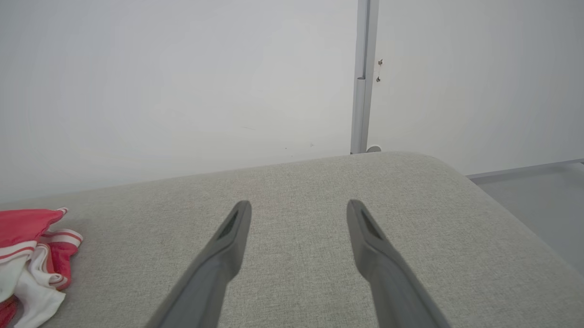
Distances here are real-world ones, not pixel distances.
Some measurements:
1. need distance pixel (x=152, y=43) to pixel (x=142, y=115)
~15.1 cm
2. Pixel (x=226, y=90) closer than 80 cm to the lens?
yes
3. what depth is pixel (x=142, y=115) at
~51.3 cm
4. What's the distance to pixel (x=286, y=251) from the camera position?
~26.2 cm
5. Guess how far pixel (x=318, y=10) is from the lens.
~47.5 cm
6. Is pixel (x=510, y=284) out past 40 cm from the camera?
no
